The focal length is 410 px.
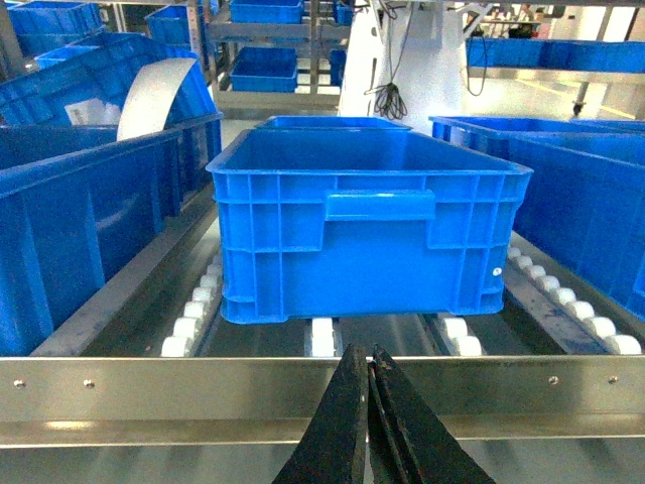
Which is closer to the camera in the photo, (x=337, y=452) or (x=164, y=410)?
(x=337, y=452)

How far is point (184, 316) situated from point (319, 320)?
0.160 meters

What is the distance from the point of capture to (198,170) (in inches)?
36.86

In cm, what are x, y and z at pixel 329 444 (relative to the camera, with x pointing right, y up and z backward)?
(0.0, -3.3, -6.9)

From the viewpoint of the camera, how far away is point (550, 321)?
41.1cm

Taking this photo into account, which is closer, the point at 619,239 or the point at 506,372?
the point at 506,372

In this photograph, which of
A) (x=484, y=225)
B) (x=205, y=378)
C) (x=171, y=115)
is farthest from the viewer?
(x=171, y=115)

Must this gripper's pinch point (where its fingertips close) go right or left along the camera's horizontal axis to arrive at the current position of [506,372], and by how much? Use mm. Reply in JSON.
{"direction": "right", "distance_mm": 147}

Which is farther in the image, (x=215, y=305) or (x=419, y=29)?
(x=419, y=29)

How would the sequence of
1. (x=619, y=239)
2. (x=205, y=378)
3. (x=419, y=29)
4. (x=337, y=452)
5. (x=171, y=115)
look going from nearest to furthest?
(x=337, y=452) → (x=205, y=378) → (x=619, y=239) → (x=171, y=115) → (x=419, y=29)

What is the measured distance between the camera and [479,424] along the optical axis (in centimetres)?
38.2

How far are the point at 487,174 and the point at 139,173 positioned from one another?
467mm

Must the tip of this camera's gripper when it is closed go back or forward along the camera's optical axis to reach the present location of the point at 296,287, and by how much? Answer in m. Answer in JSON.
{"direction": "forward", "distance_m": 0.321}

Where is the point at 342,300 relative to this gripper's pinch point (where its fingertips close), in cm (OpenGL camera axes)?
(0.2, -3.0, -33.3)

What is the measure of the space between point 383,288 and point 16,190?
13.31 inches

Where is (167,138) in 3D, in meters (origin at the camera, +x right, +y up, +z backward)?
(-0.269, 0.186, -0.664)

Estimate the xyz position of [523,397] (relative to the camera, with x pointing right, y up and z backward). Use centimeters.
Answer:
(17.7, -13.5, -37.3)

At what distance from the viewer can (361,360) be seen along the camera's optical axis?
8.8cm

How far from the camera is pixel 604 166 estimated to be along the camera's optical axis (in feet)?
1.656

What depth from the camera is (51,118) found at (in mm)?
777

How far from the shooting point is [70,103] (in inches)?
30.25

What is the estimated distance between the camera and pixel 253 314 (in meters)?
0.423

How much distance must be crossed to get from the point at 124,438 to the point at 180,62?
606 mm

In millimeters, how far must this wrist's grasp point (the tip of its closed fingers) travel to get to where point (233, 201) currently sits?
297

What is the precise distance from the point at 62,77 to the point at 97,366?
2.135ft

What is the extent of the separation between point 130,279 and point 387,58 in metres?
1.314

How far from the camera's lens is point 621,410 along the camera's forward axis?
1.263 ft
